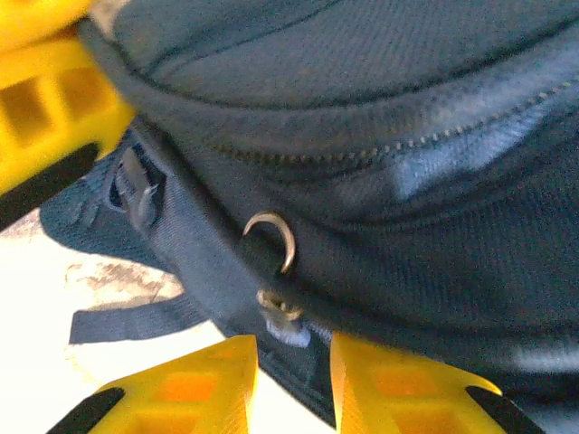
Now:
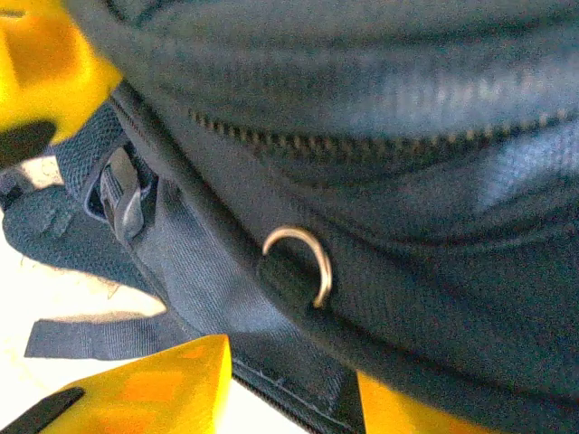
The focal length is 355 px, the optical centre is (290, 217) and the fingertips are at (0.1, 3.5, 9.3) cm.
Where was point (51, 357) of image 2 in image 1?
[91, 342]
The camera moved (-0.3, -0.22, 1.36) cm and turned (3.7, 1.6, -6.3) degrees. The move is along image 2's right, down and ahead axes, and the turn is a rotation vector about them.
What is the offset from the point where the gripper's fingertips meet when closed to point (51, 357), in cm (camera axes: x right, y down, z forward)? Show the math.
Match in image 1: (91, 342)
Lens distortion: small
Without the rotation = (91, 342) rotated by (-3.7, -1.6, 6.3) degrees = (58, 346)
Parallax in y = 346 - 357 = -11 px
Pixels from centre = 346 - 217 = 129 px
Depth = (focal length * move down - pixels from centre * move ahead) / parallax = (355 * (-0.22) - 129 * 1.36) / (-11) = (-78.1 - 175.44) / (-11) = -253.54 / (-11) = 23.0 cm
Right of the camera ≈ -15.8 cm
Down from the camera ≈ 9.2 cm
Offset = (right, down, depth) - fingertips = (-15.8, 9.2, 23.0) - (0.1, 3.5, 9.3) = (-15.9, 5.7, 13.7) cm
Between the fingers? no
